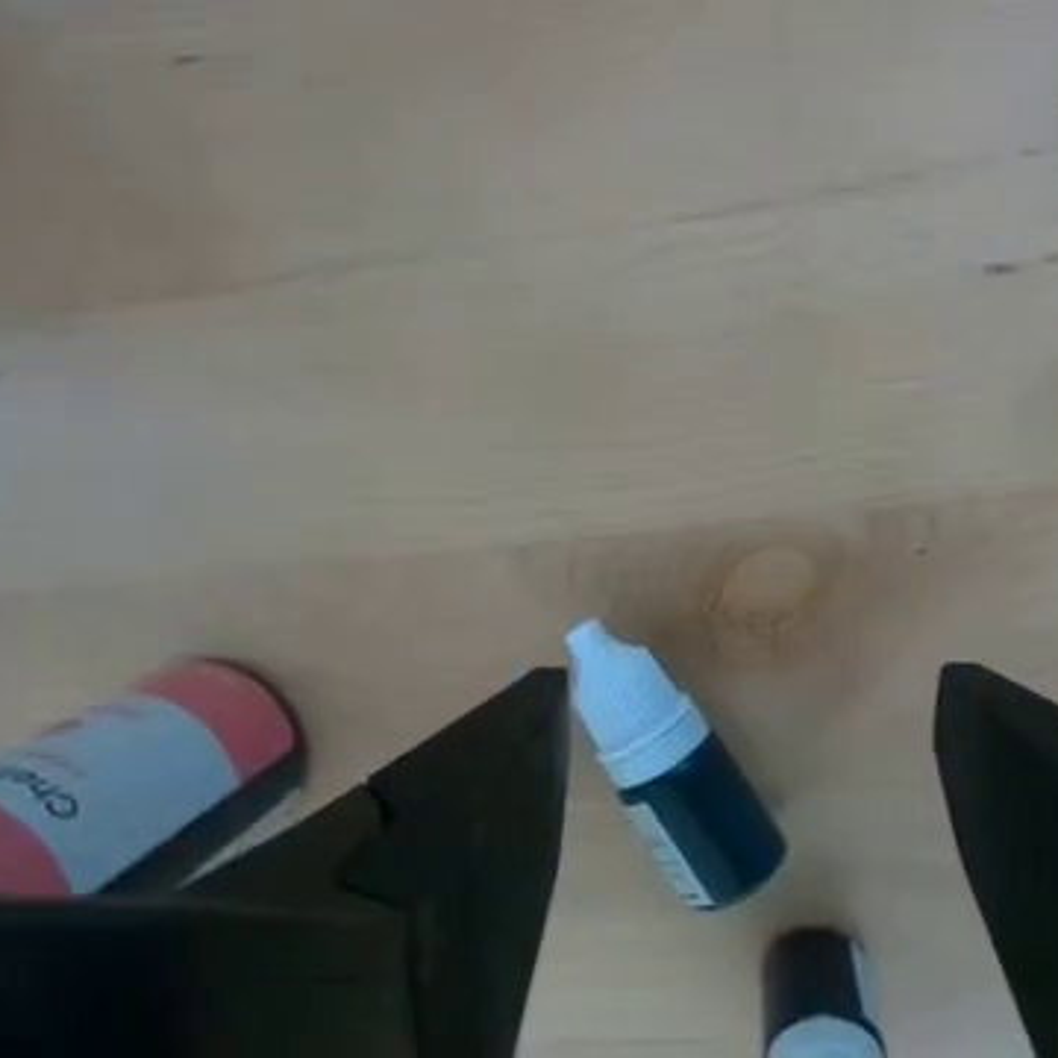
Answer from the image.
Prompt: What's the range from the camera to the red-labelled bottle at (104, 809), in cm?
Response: I'd estimate 12.7 centimetres.

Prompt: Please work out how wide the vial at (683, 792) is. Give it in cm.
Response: 1.7 centimetres

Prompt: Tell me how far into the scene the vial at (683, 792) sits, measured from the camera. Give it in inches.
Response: The depth is 5.7 inches.

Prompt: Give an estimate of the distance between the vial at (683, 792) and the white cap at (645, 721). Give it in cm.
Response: Approximately 1.2 centimetres.

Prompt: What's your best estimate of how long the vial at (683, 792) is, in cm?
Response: Looks like 4.9 centimetres.

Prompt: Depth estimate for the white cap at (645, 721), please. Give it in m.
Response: It's 0.146 metres away.

